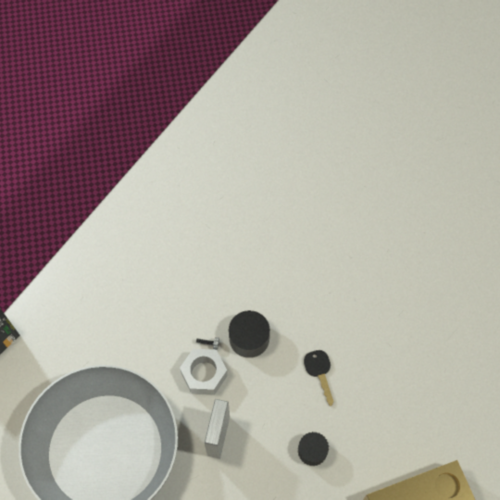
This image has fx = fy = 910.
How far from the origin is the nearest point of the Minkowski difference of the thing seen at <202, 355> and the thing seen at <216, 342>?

0.5 cm

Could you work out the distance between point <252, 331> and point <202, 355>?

5.2 cm

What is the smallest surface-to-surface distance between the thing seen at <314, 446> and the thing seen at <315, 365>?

3.2 cm

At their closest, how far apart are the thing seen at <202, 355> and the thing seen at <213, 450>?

1.9 cm

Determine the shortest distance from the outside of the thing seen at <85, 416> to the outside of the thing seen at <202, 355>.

2.8 cm

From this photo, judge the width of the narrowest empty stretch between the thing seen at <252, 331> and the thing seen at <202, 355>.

1.6 cm

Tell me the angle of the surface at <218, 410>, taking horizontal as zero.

0°

